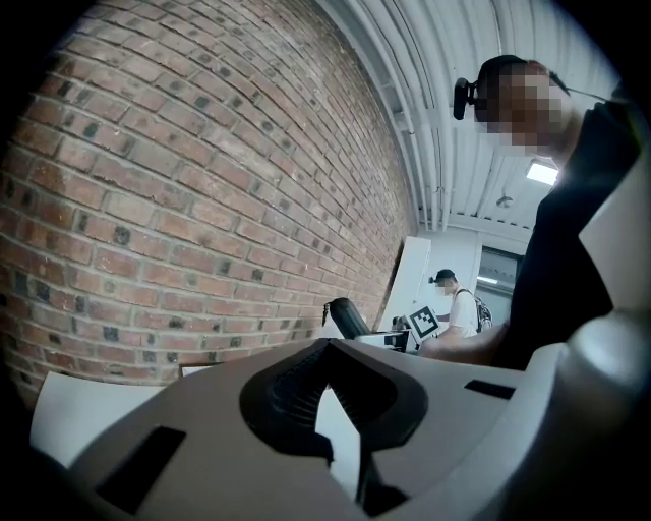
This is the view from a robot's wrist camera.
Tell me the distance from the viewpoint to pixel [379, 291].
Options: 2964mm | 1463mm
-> 1463mm
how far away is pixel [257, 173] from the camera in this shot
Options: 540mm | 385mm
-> 385mm
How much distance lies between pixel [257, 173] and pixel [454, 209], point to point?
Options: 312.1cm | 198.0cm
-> 312.1cm
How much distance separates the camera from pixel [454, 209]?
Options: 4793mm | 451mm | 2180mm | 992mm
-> 2180mm
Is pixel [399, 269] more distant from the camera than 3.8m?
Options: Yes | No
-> No
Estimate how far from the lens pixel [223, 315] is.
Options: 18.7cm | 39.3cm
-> 39.3cm
